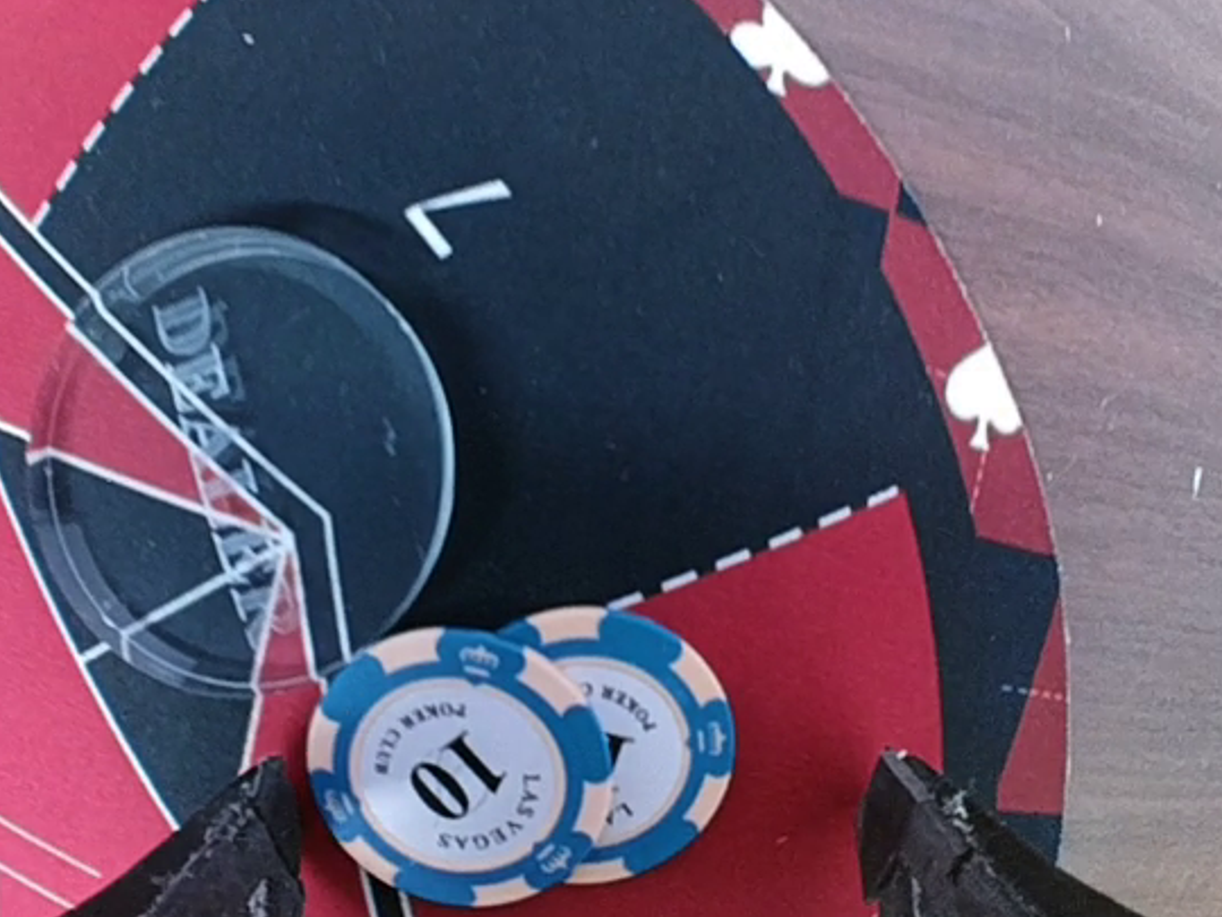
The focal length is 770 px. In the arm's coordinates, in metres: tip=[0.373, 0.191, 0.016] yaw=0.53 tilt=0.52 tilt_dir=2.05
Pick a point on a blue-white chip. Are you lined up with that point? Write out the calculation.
Blue-white chip: at (657, 696)
Going straight down, the gripper lands at: (587, 812)
Error right in the image ≈ 0.009 m
Error up in the image ≈ 0.017 m
Image right, in the arm's axes = (cos(yaw), sin(yaw)) = (cos(0.53), sin(0.53)) = (0.863, 0.506)
Image up, in the arm's axes = (-sin(yaw), cos(yaw)) = (-0.506, 0.863)
Move = error right × image right + error up × image up = 0.009 × (0.863, 0.506) + 0.017 × (-0.506, 0.863) = (-0.001, 0.019) m
New position = tip + move = (0.373, 0.191) + (-0.001, 0.019) = (0.372, 0.210) m
Distance to move = √((-0.001)² + 0.019²) = 0.019 m
Lined up (within 0.02 m)? 0.019 < 0.02, so yes
